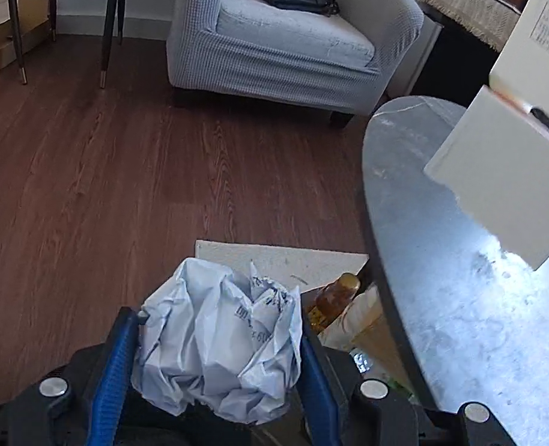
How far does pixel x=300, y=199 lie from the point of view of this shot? 99.9 cm or so.
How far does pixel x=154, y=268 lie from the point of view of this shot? 72.6 cm or so.
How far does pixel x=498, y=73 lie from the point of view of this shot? 13.2 cm or so.
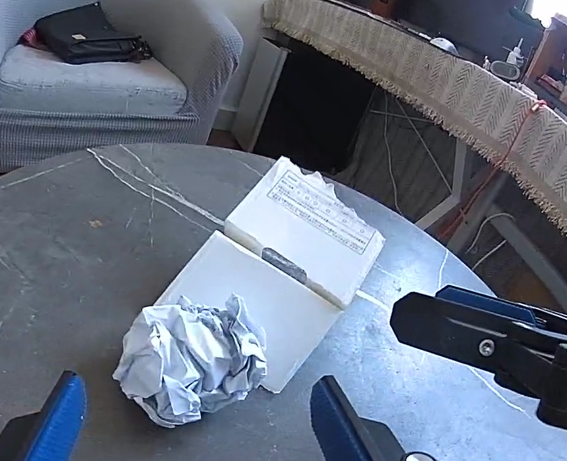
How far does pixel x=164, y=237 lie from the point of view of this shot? 23.9 cm or so.
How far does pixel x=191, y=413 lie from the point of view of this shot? 13.8 cm or so.
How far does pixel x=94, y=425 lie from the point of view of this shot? 13.2 cm or so.
